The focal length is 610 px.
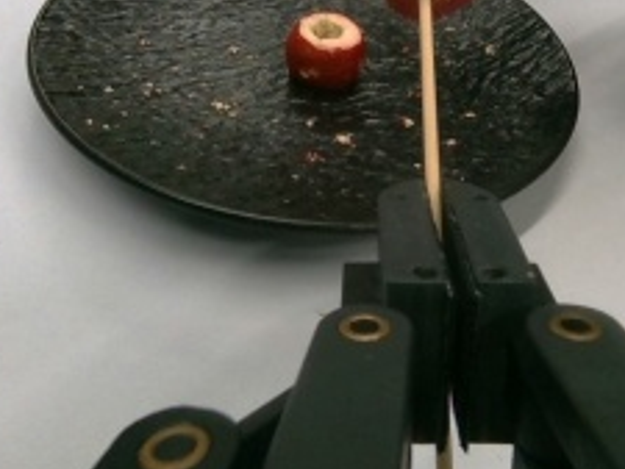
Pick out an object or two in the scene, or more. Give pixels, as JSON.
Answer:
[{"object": "skewer", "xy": [426, 101]}]

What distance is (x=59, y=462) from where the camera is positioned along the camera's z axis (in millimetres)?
148

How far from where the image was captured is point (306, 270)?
18.7 centimetres

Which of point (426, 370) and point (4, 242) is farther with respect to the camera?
point (4, 242)

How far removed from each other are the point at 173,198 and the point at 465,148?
0.101 meters

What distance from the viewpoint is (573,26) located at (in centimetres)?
30.5

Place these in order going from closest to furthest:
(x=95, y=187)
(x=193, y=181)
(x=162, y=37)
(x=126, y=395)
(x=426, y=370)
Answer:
(x=426, y=370), (x=126, y=395), (x=193, y=181), (x=95, y=187), (x=162, y=37)

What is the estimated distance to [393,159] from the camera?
20.4cm

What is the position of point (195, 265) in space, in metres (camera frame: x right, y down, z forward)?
(-0.035, 0.009, 0.186)

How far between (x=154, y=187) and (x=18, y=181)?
0.197ft

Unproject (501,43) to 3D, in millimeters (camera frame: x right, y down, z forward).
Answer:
(83, -84, 254)

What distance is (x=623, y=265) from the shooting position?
0.647 ft

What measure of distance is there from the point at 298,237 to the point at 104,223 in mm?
60

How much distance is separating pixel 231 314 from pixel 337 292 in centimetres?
3.1

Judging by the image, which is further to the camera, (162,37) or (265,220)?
(162,37)

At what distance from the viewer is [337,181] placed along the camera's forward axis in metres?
0.192

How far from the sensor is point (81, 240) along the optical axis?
190 millimetres

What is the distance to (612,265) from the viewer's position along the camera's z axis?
7.75 inches
